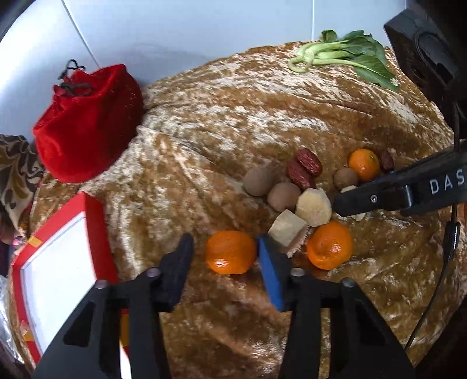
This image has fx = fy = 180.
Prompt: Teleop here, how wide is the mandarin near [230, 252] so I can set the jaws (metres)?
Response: 0.03 meters

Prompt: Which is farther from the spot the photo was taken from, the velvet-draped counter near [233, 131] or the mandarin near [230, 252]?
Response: the velvet-draped counter

